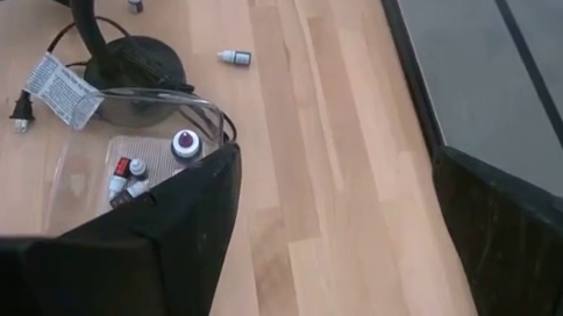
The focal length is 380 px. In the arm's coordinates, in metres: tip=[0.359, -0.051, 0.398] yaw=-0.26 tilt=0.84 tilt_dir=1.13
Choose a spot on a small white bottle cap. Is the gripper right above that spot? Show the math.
Small white bottle cap: at (186, 143)
Going straight down, the gripper lands at: (245, 264)
Error right in the picture: about -0.078 m
Error up in the picture: about 0.113 m
Picture right, in the arm's axes = (cos(yaw), sin(yaw)) = (cos(-0.26), sin(-0.26)) = (0.966, -0.257)
Picture up, in the arm's axes = (-sin(yaw), cos(yaw)) = (0.257, 0.966)
Move = error right * picture right + error up * picture up = -0.078 * (0.966, -0.257) + 0.113 * (0.257, 0.966) = (-0.046, 0.129) m
Target = tip + move = (0.359, -0.051) + (-0.046, 0.129) = (0.313, 0.078) m
Length of the move = sqrt((-0.046)^2 + 0.129^2) = 0.137 m
Lined up (within 0.02 m)? 0.137 >= 0.02, so no
